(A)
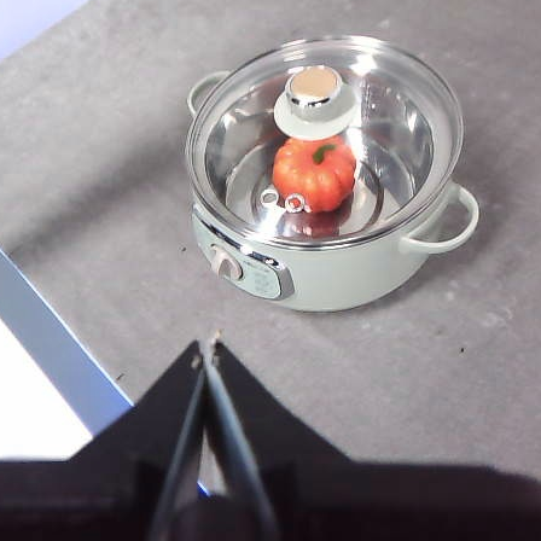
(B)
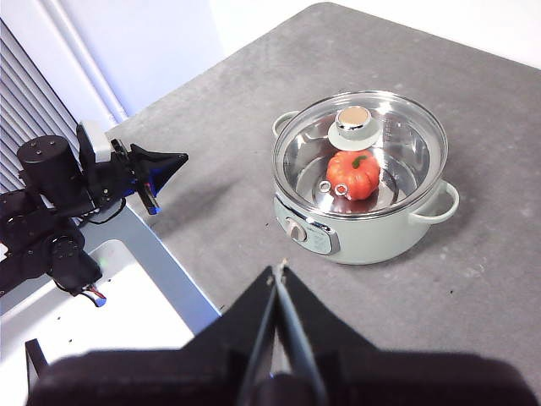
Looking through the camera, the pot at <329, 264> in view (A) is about 45 centimetres away.
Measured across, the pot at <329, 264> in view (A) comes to 23 centimetres.
